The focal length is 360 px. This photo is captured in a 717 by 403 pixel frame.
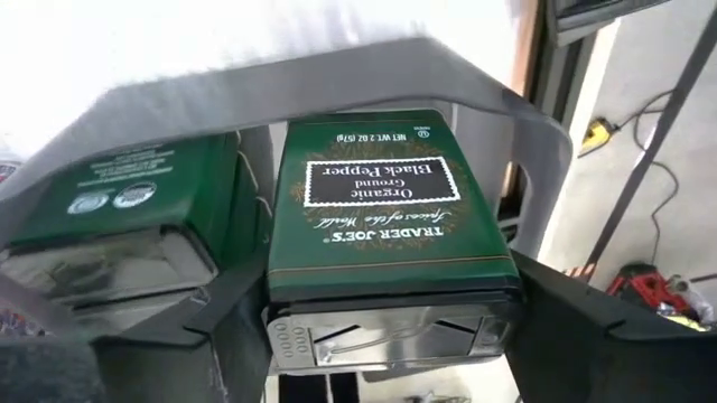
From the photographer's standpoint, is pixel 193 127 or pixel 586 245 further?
pixel 586 245

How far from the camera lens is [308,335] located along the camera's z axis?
85 mm

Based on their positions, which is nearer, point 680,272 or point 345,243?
point 345,243

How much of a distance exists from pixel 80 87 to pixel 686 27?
1.584 m

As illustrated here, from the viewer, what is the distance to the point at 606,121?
1336 mm

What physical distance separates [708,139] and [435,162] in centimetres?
198.2

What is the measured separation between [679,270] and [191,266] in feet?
9.561

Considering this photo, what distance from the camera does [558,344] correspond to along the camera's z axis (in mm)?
71

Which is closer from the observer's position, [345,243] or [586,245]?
[345,243]

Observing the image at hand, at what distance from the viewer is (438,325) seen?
0.087 metres

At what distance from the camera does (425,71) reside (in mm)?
136

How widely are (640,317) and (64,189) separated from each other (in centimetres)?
16.8

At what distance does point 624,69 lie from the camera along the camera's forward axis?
1200 millimetres

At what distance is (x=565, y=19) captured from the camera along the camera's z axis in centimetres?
15.2

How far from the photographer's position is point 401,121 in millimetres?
133

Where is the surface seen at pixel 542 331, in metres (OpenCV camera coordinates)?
(0.039, 0.027, 0.076)

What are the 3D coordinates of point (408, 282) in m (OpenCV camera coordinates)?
(0.012, 0.019, 0.082)

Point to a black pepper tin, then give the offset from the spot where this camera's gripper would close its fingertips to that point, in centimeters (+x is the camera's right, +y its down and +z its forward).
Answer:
(387, 213), offset (-0.2, -1.5, -1.1)
